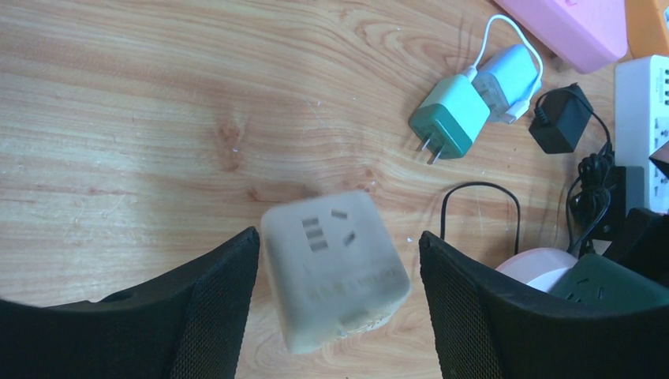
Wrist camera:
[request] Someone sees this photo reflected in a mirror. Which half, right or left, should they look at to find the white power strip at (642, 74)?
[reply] Left.
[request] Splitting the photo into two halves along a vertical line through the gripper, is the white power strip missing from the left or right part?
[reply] Left.
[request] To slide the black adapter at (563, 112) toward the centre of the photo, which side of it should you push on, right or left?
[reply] Right.
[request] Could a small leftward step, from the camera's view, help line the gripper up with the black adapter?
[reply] No.
